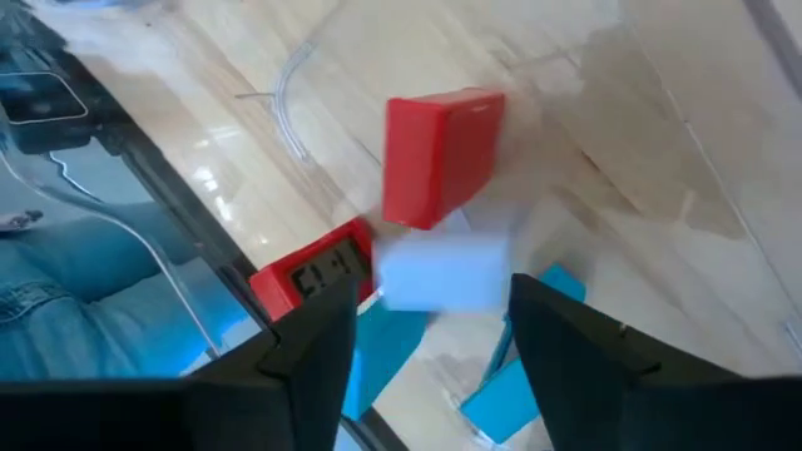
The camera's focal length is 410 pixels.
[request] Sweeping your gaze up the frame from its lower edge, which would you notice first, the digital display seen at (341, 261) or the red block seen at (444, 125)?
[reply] the digital display
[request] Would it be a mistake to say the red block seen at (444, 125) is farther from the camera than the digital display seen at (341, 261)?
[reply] yes
